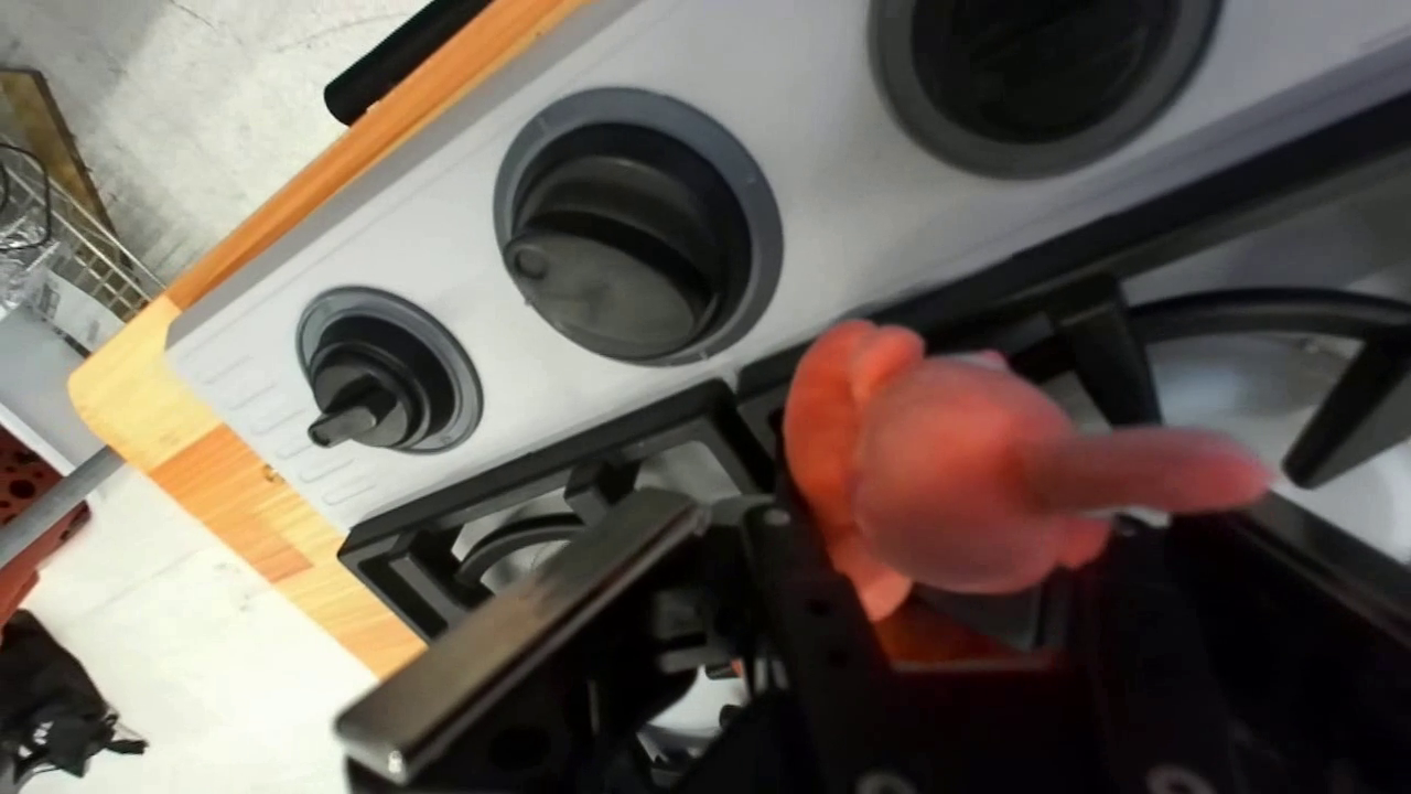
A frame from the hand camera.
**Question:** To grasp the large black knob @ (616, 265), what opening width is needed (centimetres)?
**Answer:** Around 4.5 cm.

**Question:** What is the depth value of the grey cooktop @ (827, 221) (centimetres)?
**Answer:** Around 15.0 cm.

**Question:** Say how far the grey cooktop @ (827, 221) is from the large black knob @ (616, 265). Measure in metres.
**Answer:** Around 0.040 m.

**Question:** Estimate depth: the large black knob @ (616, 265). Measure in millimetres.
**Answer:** Around 144 mm.

